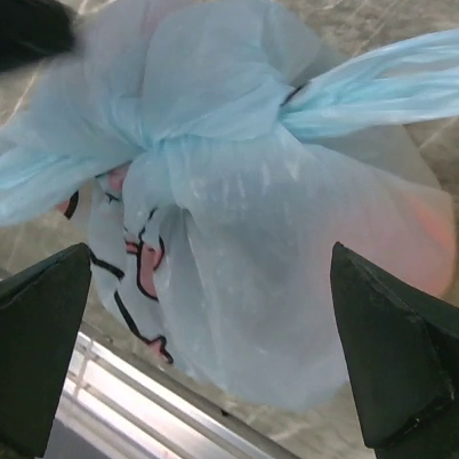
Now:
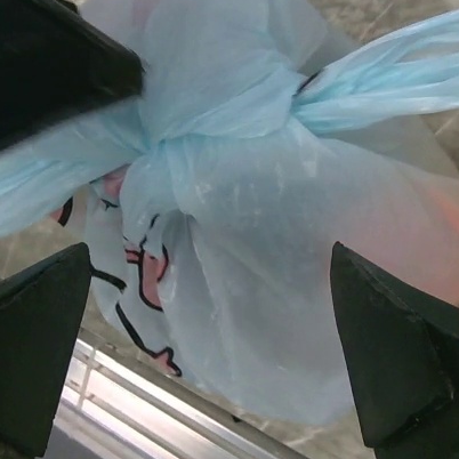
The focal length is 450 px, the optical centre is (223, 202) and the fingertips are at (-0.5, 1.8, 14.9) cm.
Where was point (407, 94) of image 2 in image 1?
[380, 107]
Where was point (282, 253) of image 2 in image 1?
[266, 245]
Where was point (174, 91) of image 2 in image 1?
[173, 96]
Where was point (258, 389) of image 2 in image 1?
[242, 373]
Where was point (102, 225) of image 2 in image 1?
[105, 217]
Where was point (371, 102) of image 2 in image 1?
[350, 112]
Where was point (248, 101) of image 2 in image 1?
[240, 107]
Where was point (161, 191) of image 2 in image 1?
[160, 186]
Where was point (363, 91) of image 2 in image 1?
[344, 103]
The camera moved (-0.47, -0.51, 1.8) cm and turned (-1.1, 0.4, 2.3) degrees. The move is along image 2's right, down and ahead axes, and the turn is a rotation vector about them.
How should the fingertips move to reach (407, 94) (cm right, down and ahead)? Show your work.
Match in image 1: (380, 107)
Lens distortion: small
Without the rotation = (380, 107) rotated by (1.1, -0.4, -2.3) degrees = (373, 92)
Disparity in x = 373 - 407 = -34 px
Pixels from centre = 373 - 223 = 150 px
Depth = (focal length × move right - pixels from centre × move ahead) / disparity = (450 × (-0.47) - 150 × 1.8) / (-34) = (-211.5 - 270) / (-34) = -481.5 / (-34) = 14.2 cm
Right of the camera = (x - centre x) × depth / focal length = (407 - 223) × 14.2 / 450 = 5.8 cm
Down from the camera = (y - centre y) × depth / focal length = (94 - 202) × 14.2 / 450 = -3.4 cm
Offset = (right, down, depth) - fingertips = (5.8, -3.4, 14.2) - (-0.5, 1.8, 14.9) = (6.3, -5.2, -0.7) cm
Between the fingers? no
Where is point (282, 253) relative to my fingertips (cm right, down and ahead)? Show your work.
Match in image 1: (266, 245)
Lens distortion: small
Without the rotation = (266, 245) rotated by (1.1, -0.4, -2.3) degrees = (264, 235)
Disparity in x = 264 - 282 = -18 px
Pixels from centre = 264 - 223 = 41 px
Depth = (focal length × move right - pixels from centre × move ahead) / disparity = (450 × (-0.47) - 41 × 1.8) / (-18) = (-211.5 - 73.8) / (-18) = -285.3 / (-18) = 15.9 cm
Right of the camera = (x - centre x) × depth / focal length = (282 - 223) × 15.9 / 450 = 2.1 cm
Down from the camera = (y - centre y) × depth / focal length = (253 - 202) × 15.9 / 450 = 1.8 cm
Offset = (right, down, depth) - fingertips = (2.1, 1.8, 15.9) - (-0.5, 1.8, 14.9) = (2.6, 0.0, 1.0) cm
Between the fingers? maybe
